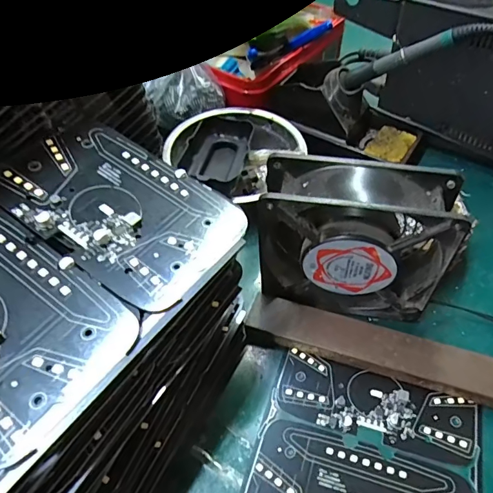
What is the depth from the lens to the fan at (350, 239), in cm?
28.8
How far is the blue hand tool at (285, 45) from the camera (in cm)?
47.1
